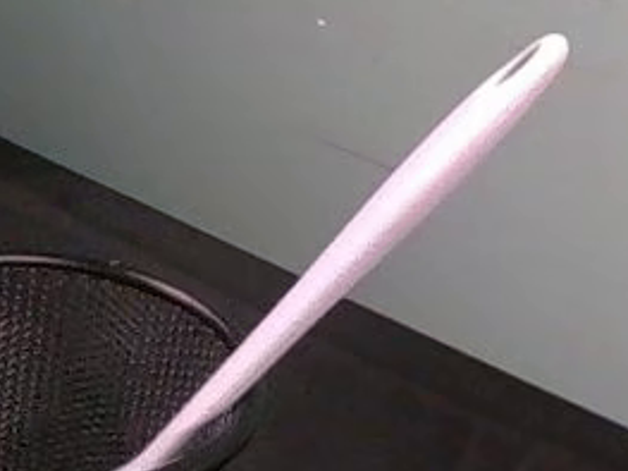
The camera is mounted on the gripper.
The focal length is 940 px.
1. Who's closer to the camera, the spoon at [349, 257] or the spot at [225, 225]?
spoon at [349, 257]
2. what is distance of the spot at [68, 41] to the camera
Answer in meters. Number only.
0.867
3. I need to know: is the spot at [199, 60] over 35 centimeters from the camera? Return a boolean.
true
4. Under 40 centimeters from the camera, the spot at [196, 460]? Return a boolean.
true
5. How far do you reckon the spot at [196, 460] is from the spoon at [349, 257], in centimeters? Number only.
5.0
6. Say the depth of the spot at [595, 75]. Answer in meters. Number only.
0.667
